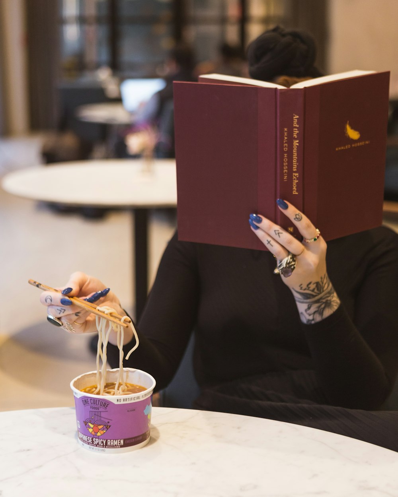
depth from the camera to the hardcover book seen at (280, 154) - 1.44 m
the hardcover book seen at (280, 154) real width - 0.31 m
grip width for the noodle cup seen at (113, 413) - 0.12 m
